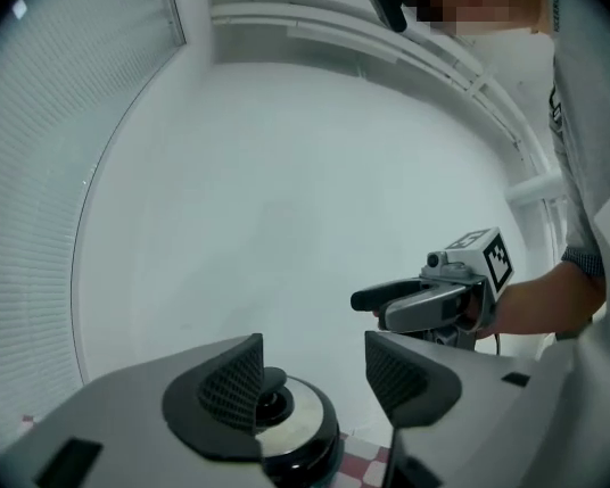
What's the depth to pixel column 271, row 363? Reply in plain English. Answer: The depth is 23.0 in.
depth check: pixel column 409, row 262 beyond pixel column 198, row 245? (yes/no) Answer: yes
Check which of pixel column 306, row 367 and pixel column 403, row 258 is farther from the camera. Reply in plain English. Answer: Pixel column 403, row 258 is farther.
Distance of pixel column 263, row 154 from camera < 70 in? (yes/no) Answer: yes
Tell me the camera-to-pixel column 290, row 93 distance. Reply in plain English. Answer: The camera is 32.3 in from pixel column 290, row 93.
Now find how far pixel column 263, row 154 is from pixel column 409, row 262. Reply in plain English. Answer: I'd say 33.3 in.
